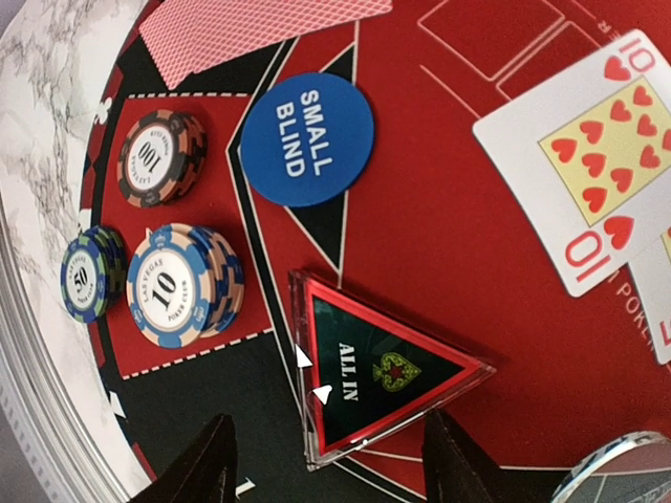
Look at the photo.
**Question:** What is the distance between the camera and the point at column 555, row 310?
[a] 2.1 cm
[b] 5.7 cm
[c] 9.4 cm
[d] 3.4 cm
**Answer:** c

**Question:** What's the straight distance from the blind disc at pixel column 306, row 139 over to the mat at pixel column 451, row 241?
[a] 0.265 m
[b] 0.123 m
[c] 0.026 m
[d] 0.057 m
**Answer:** d

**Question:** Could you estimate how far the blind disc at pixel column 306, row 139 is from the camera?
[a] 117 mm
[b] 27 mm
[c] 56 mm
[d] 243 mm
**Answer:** a

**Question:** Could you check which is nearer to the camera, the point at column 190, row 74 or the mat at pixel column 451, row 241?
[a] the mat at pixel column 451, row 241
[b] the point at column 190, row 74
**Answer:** a

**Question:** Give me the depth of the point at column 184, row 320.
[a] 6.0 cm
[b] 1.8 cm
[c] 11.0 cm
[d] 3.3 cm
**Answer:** c

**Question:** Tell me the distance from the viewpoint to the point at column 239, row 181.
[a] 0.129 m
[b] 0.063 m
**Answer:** a

